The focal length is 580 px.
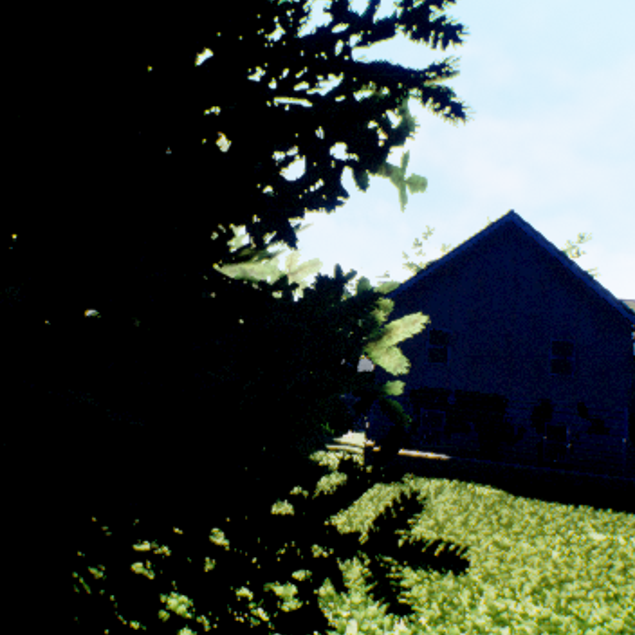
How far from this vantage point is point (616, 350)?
79.9ft

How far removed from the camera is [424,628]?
19.6 ft

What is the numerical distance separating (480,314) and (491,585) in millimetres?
18288

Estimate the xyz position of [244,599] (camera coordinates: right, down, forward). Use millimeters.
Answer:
(-220, 847, 1688)

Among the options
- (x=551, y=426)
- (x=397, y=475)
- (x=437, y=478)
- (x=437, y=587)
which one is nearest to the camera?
(x=397, y=475)

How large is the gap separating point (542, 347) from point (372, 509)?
14.9m

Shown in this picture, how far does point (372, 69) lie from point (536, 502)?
60.7 feet

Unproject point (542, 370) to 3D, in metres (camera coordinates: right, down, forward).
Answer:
(9.34, 2.27, 24.55)

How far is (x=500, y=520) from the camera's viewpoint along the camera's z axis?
13.5 meters

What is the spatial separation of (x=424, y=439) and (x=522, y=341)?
19.1 feet

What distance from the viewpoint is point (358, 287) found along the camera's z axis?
3.19 metres

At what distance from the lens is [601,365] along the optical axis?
79.8 ft

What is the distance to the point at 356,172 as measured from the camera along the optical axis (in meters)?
3.17

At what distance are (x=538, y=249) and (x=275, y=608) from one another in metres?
25.8

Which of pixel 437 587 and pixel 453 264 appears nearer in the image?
pixel 437 587

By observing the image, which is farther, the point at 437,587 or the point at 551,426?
the point at 551,426

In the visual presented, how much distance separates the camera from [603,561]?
1021 cm

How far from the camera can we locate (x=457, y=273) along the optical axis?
25615 millimetres

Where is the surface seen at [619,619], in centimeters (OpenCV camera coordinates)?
(376, 378, 727)

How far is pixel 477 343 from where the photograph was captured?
985 inches

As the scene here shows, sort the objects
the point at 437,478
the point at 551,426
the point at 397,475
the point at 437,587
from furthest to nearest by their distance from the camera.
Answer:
the point at 551,426, the point at 437,478, the point at 437,587, the point at 397,475

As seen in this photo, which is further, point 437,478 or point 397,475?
point 437,478

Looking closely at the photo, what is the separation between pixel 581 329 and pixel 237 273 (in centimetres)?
2345
